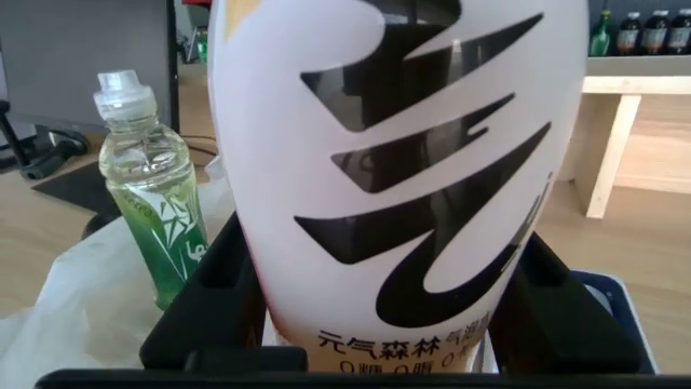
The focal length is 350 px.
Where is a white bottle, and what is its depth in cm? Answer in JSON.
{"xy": [394, 119], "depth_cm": 5.1}
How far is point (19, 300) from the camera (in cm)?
40.2
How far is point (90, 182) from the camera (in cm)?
66.4
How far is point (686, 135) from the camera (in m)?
0.44
